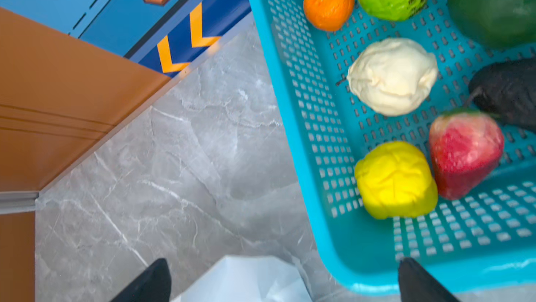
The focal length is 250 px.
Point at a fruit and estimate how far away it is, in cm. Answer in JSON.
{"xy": [392, 75], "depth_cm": 21.5}
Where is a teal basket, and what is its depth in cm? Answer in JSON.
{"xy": [358, 271], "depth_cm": 17.2}
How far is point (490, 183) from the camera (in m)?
0.220
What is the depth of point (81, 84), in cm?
43.8
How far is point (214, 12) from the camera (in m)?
0.405
